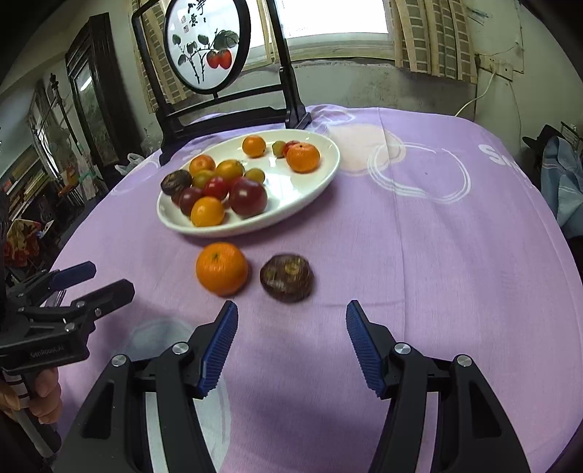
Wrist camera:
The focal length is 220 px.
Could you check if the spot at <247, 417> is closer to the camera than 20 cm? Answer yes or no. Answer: Yes
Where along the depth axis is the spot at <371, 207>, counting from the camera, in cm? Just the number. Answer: 23.0
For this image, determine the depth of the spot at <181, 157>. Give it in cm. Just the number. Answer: 45.3
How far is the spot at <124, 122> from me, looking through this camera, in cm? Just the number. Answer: 103.6
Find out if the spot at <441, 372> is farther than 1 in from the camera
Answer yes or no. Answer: Yes
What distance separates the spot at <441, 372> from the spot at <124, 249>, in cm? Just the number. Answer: 37.3
